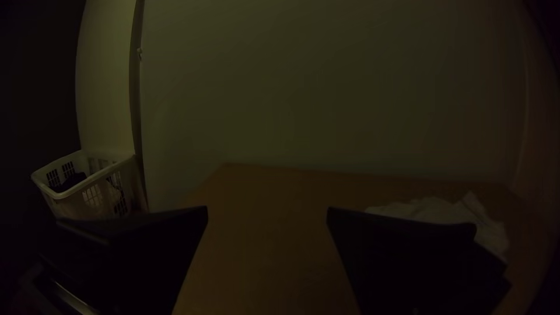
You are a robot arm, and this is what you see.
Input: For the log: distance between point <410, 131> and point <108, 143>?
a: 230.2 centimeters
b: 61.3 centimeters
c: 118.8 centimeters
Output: c: 118.8 centimeters
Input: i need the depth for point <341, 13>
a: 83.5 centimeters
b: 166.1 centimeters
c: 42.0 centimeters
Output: c: 42.0 centimeters
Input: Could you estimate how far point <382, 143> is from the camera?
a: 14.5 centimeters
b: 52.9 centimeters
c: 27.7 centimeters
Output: b: 52.9 centimeters
